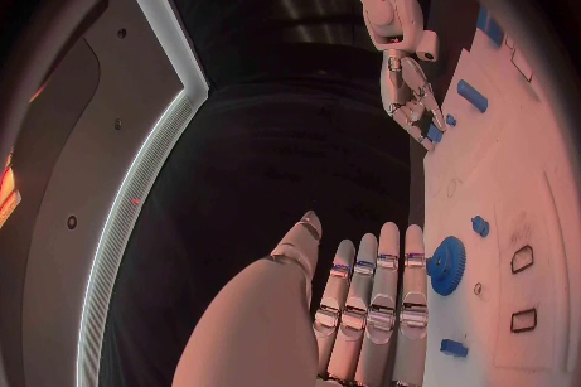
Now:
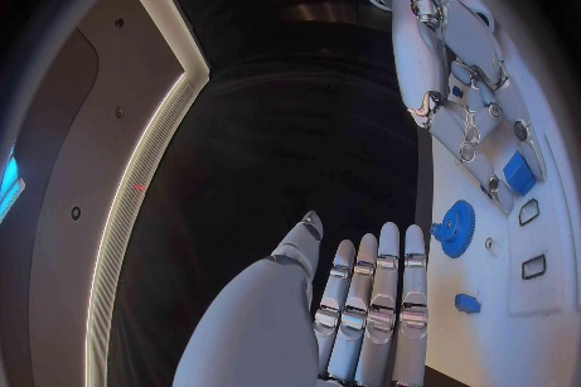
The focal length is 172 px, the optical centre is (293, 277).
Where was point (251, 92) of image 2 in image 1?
[248, 111]
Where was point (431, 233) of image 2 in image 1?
hidden
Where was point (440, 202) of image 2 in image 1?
[431, 234]
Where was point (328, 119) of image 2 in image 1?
[322, 141]
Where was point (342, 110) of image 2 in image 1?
[336, 132]
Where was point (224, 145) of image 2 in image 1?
[220, 164]
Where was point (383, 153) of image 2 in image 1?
[377, 176]
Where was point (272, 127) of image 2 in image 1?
[268, 149]
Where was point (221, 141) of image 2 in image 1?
[217, 160]
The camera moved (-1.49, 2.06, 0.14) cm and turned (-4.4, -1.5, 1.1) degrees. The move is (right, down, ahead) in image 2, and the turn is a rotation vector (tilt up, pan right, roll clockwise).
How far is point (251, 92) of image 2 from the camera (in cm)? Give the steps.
Same point in image 1: (248, 111)
Lens distortion: too large to triangulate
Estimated depth ~ 78.1 cm
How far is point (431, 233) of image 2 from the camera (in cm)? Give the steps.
Same point in image 1: hidden, so can't triangulate
Estimated depth ~ 23.0 cm
